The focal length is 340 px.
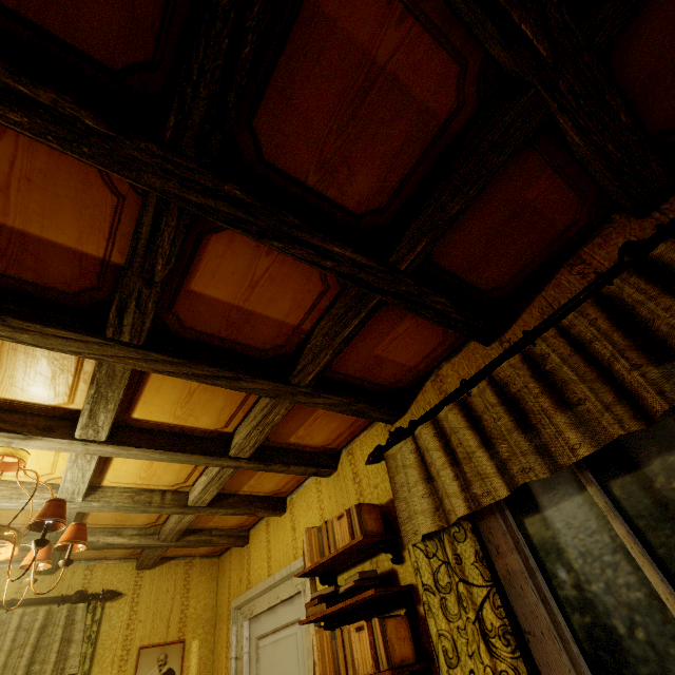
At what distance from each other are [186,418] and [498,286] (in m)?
1.95

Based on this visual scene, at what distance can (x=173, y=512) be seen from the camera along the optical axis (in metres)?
2.70

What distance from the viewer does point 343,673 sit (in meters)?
1.75

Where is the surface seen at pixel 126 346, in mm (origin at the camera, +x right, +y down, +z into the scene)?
(-901, 38, 1438)

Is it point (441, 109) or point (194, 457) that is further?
point (194, 457)

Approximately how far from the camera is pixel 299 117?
3.52ft

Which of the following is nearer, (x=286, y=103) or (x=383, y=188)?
(x=286, y=103)

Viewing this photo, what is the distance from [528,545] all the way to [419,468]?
0.56 metres

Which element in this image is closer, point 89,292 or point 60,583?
point 89,292

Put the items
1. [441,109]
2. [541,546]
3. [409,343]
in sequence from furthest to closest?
[409,343]
[541,546]
[441,109]

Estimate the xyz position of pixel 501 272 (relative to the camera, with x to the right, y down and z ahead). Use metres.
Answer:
(0.82, -0.33, 1.69)

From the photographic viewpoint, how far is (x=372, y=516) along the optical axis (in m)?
2.04

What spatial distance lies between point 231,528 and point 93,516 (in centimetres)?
130

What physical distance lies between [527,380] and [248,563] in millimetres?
3398

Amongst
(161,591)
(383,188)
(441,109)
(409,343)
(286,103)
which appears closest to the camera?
(286,103)

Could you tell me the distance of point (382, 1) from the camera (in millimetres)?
919

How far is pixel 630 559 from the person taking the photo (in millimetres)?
1227

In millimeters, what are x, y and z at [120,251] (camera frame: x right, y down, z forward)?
(-818, -324, 1273)

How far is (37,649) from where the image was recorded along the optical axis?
281cm

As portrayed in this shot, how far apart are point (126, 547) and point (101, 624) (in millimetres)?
882

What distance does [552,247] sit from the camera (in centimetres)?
163

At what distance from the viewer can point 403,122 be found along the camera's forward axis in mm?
1138

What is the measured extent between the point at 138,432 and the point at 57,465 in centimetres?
68
